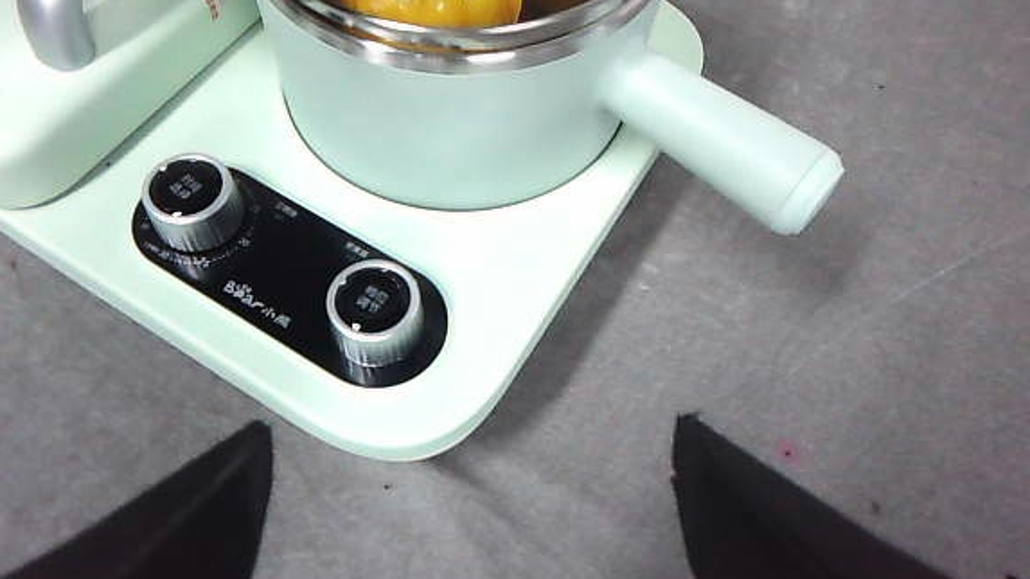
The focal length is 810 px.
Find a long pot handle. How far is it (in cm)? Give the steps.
Pixel: (761, 162)
Edge pixels: (624, 65), (823, 204)
Size in pixels = √((823 - 624)² + (204 - 65)²) = 243 px
Physical size ≈ 8.0 cm
Distance from the camera = focal length · physical size / size in pixels = 810 · 8.0 / 243 = 26.7 cm
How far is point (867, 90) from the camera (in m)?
0.436
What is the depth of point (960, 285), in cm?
37.4
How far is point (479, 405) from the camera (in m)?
0.282
